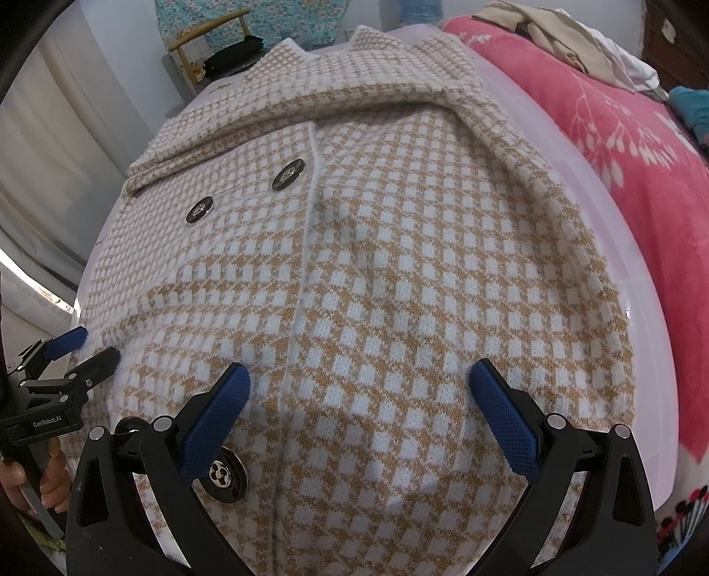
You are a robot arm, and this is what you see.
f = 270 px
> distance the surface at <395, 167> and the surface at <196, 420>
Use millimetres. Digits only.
167
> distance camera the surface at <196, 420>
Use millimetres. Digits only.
69
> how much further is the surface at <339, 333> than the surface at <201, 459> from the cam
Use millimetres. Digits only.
51
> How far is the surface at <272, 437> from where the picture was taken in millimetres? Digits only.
100
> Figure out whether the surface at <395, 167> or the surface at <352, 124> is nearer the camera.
surface at <395, 167>
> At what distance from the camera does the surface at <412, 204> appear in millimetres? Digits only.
143
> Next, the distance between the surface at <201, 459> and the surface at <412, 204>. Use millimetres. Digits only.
150
